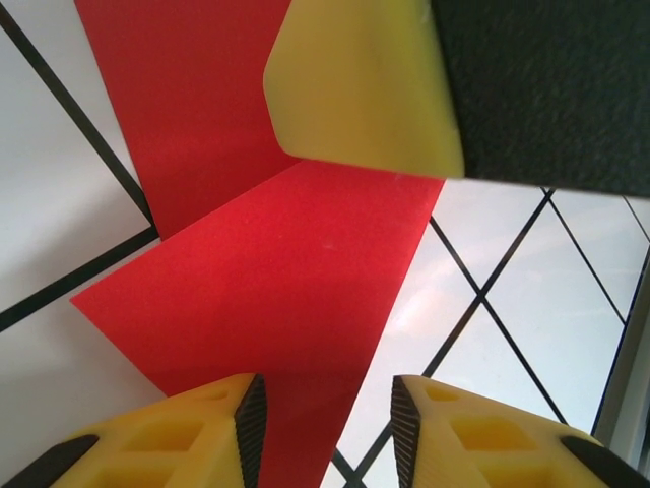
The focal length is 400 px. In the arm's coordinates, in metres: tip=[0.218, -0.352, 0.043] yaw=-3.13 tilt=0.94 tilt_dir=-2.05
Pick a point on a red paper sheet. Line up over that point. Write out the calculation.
Red paper sheet: at (278, 287)
Going straight down, the gripper lands at: (298, 392)
Offset right in the picture ≈ -0.011 m
Offset up in the picture ≈ 0.025 m
Picture right, in the arm's axes = (cos(yaw), sin(yaw)) = (cos(-3.13), sin(-3.13)) = (-1.000, -0.012)
Picture up, in the arm's axes = (-sin(yaw), cos(yaw)) = (0.012, -1.000)
Move = offset right * picture right + offset up * picture up = -0.011 * (-1.000, -0.012) + 0.025 * (0.012, -1.000) = (0.011, -0.025) m
Target = tip + move = (0.218, -0.352) + (0.011, -0.025) = (0.229, -0.377) m
Length of the move = sqrt(0.011^2 + (-0.025)^2) = 0.027 m
Lined up to begin with (within 0.02 m)? 0.027 >= 0.02, so no
